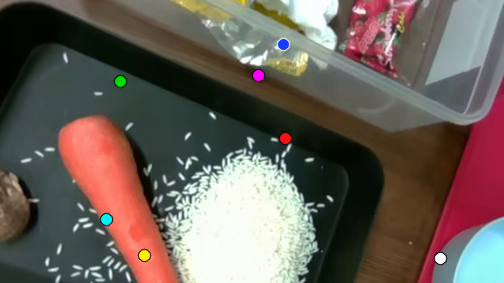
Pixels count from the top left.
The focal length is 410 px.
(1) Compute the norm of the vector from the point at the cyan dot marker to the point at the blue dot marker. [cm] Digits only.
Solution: 15.3
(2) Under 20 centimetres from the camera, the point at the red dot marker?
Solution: No
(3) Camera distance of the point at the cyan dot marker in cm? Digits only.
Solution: 26.3
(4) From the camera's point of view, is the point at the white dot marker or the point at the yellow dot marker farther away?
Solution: point at the white dot marker
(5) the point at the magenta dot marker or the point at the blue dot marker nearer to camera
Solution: point at the blue dot marker
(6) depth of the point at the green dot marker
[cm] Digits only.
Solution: 30.1
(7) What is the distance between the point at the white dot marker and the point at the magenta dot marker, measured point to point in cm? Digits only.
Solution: 20.8
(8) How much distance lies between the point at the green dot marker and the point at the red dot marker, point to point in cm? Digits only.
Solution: 12.6
